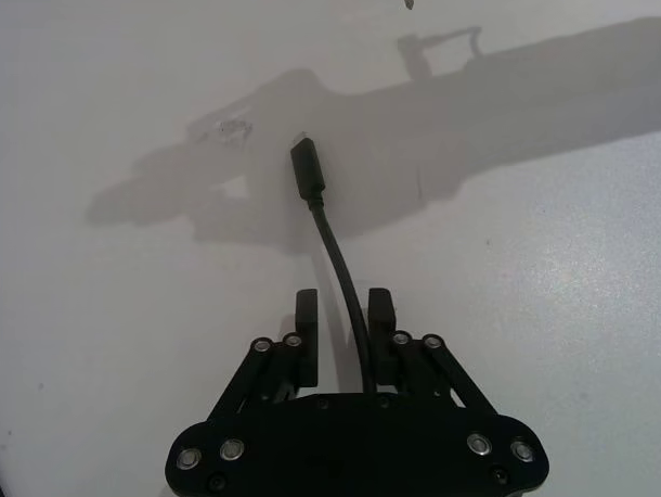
the surface at (499,381) range from camera	0.170 m
camera-to-slim plug seen at (308,169) distance	0.200 m
distance the slim plug seen at (308,169) to the surface at (541,392)	0.136 m
distance from camera to the surface at (90,378)	0.200 m
the surface at (541,392) depth	0.167 m
camera range to the surface at (483,206)	0.196 m
nearest pick (the surface at (139,221), the surface at (489,379))	the surface at (489,379)
distance camera to the surface at (121,216)	0.219 m
